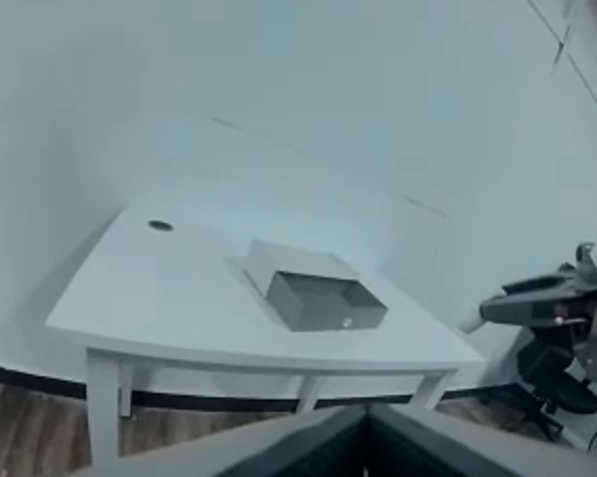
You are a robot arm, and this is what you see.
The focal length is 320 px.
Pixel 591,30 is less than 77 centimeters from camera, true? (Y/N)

N.

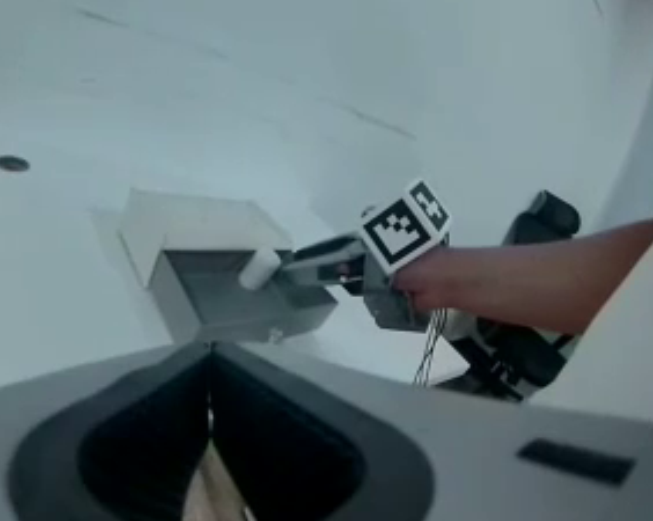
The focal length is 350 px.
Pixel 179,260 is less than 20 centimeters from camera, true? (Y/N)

N.

